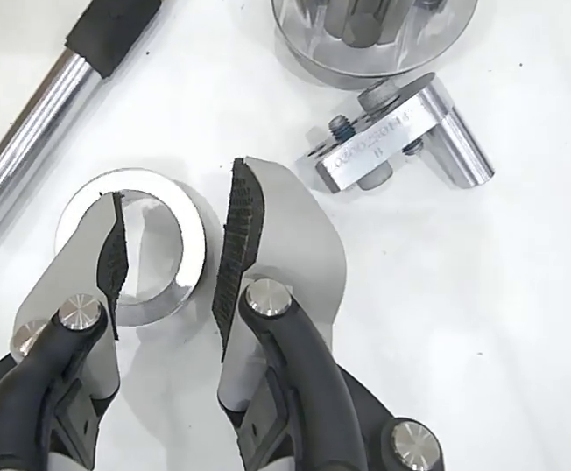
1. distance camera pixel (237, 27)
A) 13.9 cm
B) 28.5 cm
A) 13.9 cm
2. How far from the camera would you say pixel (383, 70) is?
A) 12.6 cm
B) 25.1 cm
A) 12.6 cm
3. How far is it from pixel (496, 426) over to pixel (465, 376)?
1.7 cm.
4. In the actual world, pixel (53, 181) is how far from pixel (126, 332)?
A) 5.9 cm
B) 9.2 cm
A) 5.9 cm
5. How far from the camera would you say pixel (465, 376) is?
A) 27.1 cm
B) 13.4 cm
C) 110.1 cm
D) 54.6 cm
B) 13.4 cm
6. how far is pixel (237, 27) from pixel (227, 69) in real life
1.5 cm.
